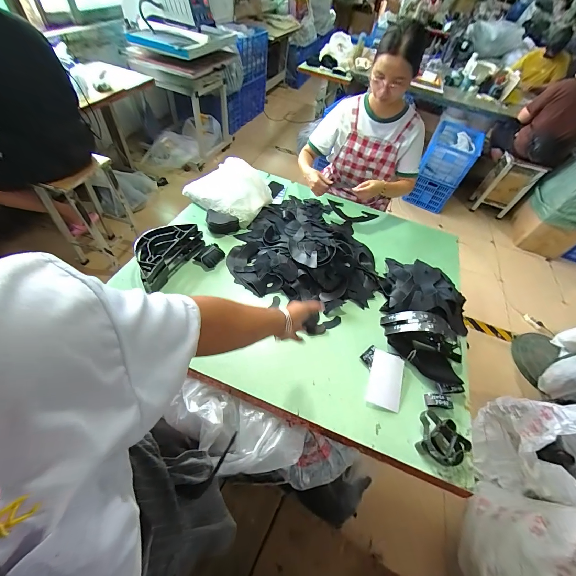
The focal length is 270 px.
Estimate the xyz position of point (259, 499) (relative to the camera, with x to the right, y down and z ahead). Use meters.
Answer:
(-0.117, 0.867, 1.086)

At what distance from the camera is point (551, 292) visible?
212.3 cm

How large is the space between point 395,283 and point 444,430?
0.48 meters

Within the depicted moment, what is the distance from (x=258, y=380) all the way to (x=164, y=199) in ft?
6.33

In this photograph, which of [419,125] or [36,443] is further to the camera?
[419,125]

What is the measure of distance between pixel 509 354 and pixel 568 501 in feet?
2.85

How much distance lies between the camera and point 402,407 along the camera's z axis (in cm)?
74.7

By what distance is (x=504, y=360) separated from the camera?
1.67 m

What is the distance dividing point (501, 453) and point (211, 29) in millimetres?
2691

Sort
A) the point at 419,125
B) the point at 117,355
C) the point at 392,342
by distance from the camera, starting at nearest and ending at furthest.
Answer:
the point at 117,355, the point at 392,342, the point at 419,125

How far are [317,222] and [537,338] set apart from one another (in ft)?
5.97

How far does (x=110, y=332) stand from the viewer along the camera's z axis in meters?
0.17

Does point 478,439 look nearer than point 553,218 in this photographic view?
Yes

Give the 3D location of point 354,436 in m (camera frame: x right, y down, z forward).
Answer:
(0.175, 0.391, 0.700)

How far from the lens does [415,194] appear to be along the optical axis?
249.3 centimetres

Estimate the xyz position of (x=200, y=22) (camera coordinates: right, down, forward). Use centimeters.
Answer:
(-48.7, -147.9, 147.9)

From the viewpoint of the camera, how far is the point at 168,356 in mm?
256

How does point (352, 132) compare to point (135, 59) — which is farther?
point (135, 59)

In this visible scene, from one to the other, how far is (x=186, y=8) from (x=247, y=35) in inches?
38.48

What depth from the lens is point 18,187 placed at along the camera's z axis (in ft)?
3.77

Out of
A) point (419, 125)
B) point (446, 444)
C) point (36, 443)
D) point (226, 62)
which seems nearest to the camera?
point (36, 443)

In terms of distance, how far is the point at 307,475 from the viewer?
0.76 meters

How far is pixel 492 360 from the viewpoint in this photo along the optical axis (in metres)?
1.65
